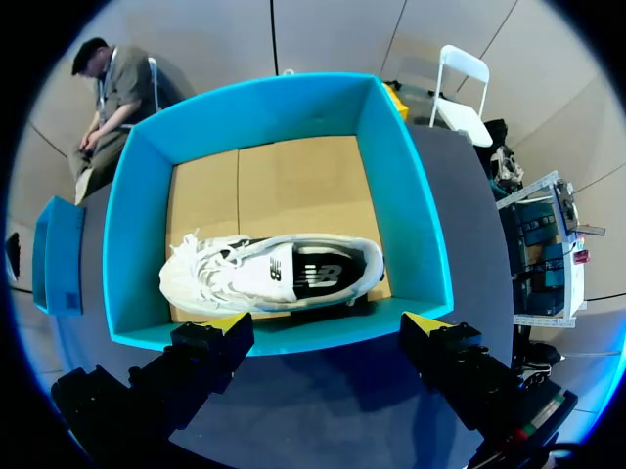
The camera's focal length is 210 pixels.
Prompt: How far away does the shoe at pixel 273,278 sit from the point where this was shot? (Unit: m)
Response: 0.178 metres or so.

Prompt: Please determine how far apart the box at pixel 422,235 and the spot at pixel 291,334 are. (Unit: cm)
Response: Looks like 15.7 centimetres.

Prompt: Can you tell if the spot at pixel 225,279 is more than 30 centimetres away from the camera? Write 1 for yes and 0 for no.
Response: 0

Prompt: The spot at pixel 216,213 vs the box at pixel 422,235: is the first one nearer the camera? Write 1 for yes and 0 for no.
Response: 0

